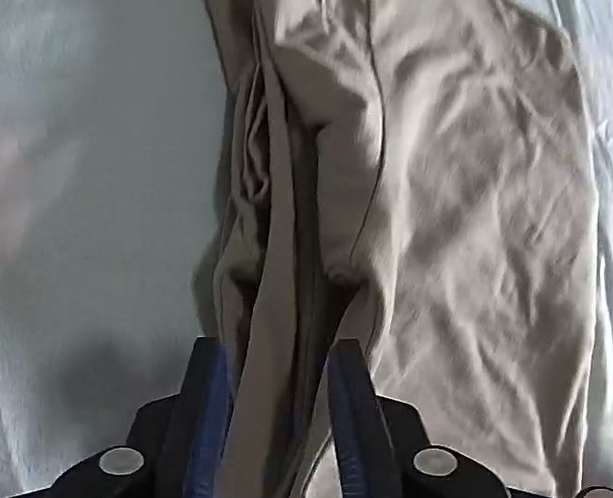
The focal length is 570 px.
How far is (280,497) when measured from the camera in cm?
24.4

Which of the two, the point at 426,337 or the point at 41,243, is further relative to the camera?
the point at 426,337

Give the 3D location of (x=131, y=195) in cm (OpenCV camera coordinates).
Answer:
(-7.7, -2.3, 23.8)

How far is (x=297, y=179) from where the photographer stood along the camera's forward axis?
264 millimetres

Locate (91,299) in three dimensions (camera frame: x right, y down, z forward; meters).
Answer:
(-0.089, 0.022, 0.222)

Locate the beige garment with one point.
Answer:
[420,136]

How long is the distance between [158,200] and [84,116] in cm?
5.1

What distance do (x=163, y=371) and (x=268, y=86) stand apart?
142 mm

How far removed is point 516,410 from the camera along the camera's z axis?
0.319 meters

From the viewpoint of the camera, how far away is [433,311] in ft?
0.981

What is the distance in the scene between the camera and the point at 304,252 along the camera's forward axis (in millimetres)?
262

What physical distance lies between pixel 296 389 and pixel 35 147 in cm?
15.9

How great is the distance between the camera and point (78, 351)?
0.216 meters

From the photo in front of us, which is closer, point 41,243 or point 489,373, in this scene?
point 41,243

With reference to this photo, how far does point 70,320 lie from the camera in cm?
21.6

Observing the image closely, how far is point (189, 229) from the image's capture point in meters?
0.249

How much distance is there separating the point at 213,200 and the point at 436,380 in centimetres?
15.3

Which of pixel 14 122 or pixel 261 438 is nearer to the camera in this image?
pixel 14 122
